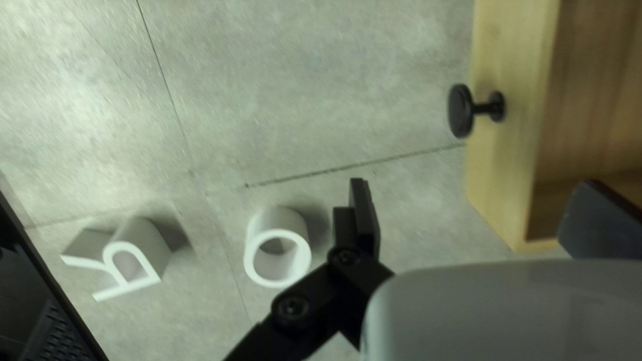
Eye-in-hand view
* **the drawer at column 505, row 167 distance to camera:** 21 cm
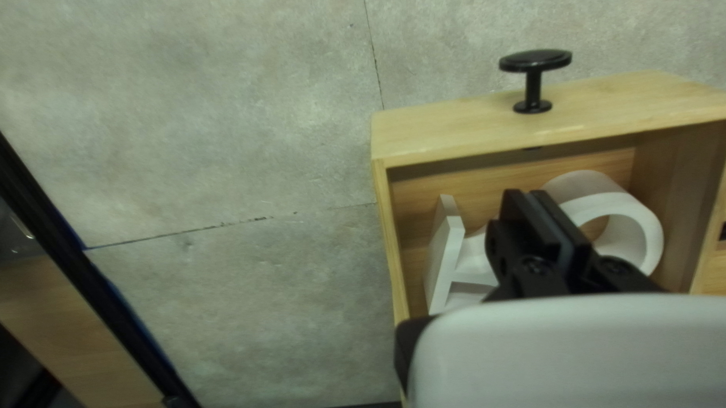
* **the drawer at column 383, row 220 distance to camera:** 19 cm
